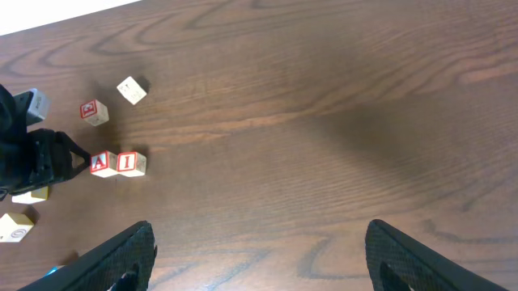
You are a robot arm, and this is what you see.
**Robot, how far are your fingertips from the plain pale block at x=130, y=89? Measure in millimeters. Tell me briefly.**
approx 425mm

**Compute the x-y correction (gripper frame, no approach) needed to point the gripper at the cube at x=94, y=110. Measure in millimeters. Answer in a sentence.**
Go 273mm left and 58mm down.

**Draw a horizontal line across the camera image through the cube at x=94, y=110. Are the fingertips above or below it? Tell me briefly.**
The fingertips appear below the cube at x=94, y=110 in the camera image.

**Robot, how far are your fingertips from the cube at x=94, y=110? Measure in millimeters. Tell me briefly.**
approx 444mm

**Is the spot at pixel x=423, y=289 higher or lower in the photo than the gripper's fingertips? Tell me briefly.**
The spot at pixel x=423, y=289 is lower in the photo.

